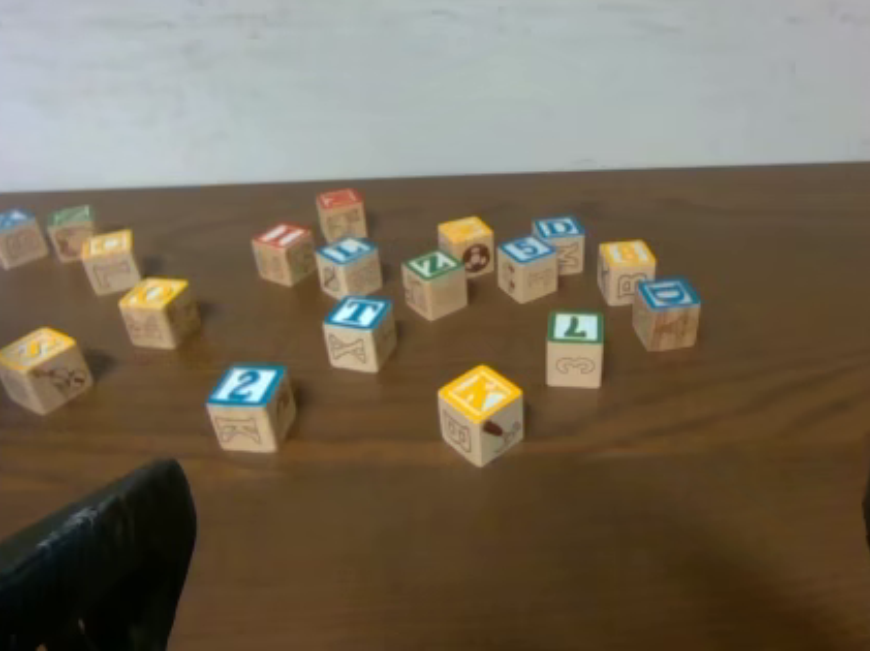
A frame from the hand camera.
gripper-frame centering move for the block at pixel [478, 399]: 23 mm to the left, then 111 mm down
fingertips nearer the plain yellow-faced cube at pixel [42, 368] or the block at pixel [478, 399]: the block
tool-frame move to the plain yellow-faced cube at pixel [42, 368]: 250 mm to the left, then 114 mm down, then 218 mm forward
